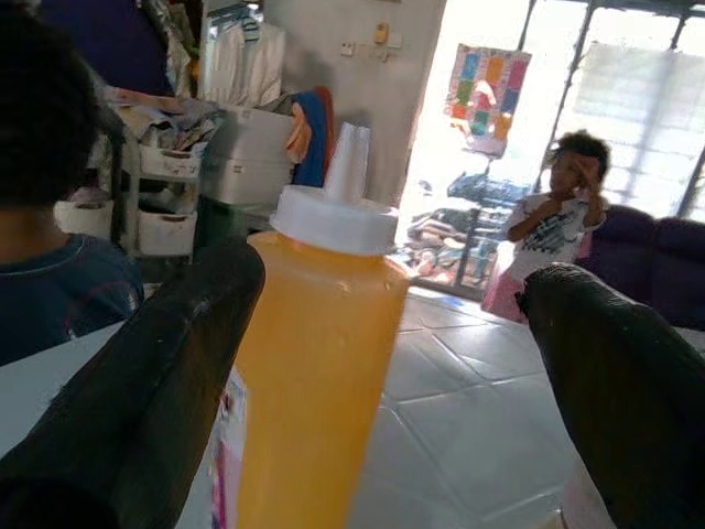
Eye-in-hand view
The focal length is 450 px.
Need depth of the bottle located at [315, 374] from the camera. Answer in cm.
13.9 centimetres.
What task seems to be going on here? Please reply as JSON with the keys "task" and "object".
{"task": "reaching to grasp or release", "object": "squeeze bottle"}
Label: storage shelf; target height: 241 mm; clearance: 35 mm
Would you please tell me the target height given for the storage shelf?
The target height for the storage shelf is 241 mm.
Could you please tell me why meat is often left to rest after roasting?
Resting lets the juices settle back through the meat, so less is lost when it is carved.
What's the range from the camera to the spot at pixel [474, 324], in cm?
53.9 centimetres.
Judging from the image, how far is the spot at pixel [427, 476] from the bottle located at [315, 374], in cm?
17.2 centimetres.
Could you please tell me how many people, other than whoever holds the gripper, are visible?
Two people.
How much distance lies between the spot at pixel [279, 403] and the spot at pixel [565, 269], point to point, in cm?
9.4 centimetres.
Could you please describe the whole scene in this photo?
A squeeze bottle with a white cap and orange-yellow contents stands between two dark gripper fingers in a home with a pale tiled floor. A child stands near a bright window or doorway with a colourful poster, and the back of another person's head is at the left. Shelves with baskets and hanging clothes can be seen in the background.
